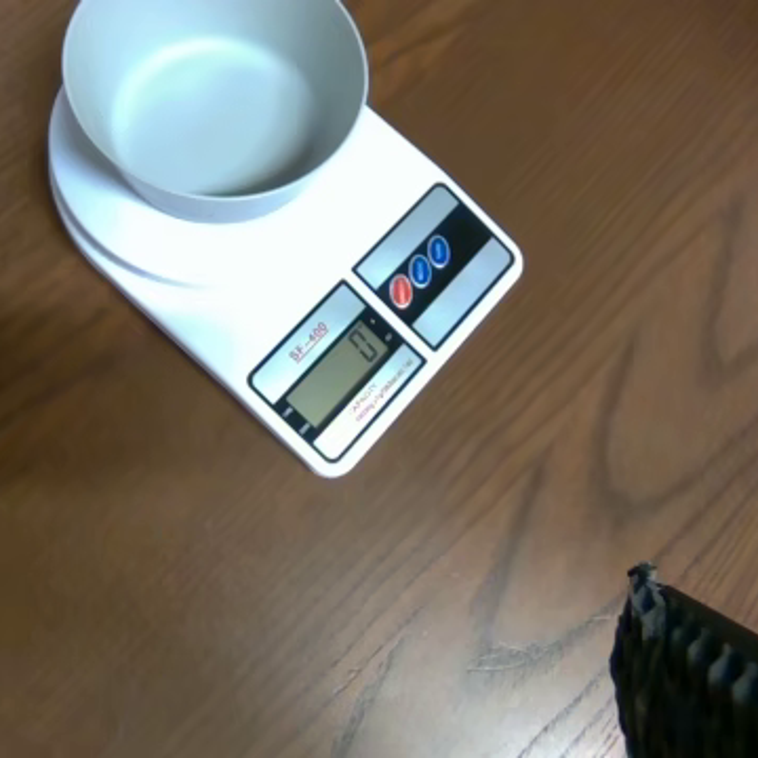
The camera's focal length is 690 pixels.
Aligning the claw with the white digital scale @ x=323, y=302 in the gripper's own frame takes 1.0 cm to the right and 3.6 cm down.
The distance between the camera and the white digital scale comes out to 31.8 cm.
